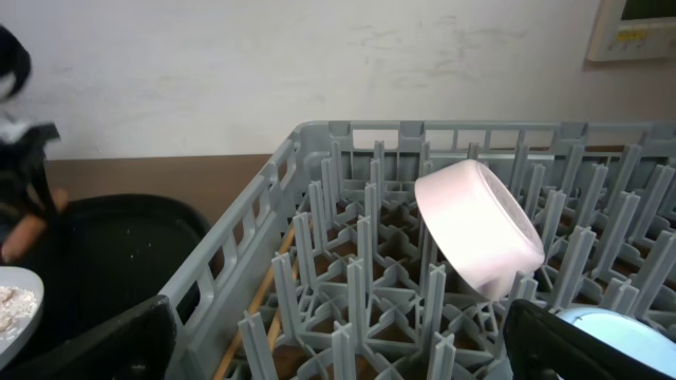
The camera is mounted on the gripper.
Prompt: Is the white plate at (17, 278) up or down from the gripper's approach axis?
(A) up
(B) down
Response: B

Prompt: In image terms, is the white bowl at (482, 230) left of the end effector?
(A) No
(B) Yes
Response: A

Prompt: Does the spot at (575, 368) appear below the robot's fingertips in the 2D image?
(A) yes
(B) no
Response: A

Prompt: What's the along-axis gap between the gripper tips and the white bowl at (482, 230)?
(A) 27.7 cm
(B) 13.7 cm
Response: B

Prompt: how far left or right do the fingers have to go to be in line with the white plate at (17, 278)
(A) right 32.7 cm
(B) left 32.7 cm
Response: B

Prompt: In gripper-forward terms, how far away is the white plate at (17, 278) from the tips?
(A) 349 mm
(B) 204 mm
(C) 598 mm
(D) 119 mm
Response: B

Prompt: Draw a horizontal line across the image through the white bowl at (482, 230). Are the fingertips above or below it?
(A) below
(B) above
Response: A

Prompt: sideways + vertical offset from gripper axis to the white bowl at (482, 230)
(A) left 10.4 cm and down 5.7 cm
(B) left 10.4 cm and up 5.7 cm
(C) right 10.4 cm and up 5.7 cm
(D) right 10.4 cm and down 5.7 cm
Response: D

